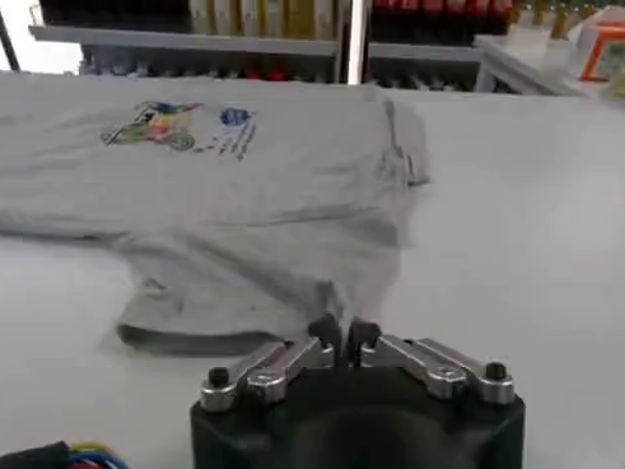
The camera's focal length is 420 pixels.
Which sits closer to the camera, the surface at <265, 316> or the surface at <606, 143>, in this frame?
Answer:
The surface at <265, 316>.
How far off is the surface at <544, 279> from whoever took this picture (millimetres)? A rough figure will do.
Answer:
About 271 mm.
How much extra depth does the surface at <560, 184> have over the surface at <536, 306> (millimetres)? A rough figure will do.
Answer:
About 142 mm.
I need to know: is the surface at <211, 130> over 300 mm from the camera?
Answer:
Yes.
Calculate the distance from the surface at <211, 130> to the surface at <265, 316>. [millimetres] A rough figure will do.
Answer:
About 284 mm.
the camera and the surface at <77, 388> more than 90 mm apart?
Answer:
Yes.
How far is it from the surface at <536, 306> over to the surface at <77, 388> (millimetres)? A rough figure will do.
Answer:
About 253 mm.
